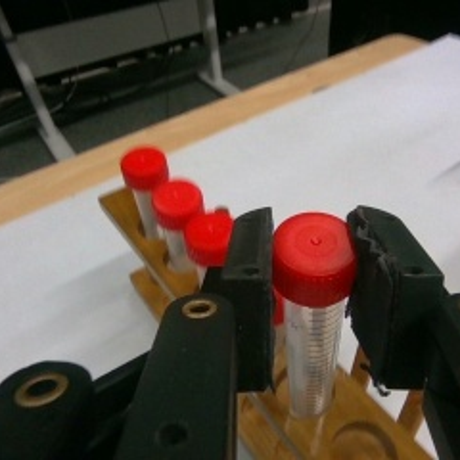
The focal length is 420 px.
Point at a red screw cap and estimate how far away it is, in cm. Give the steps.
Pixel: (177, 196)
Opposite edges: (152, 205), (202, 205)
Size in the image = 202 − 152 = 50 px
Actual size ≈ 2.0 cm
Depth = focal length × actual size / size in the image = 420 × 2.0 / 50 = 16.8 cm
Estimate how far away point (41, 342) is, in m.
0.276
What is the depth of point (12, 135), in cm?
170.1
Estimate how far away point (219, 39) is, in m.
2.333
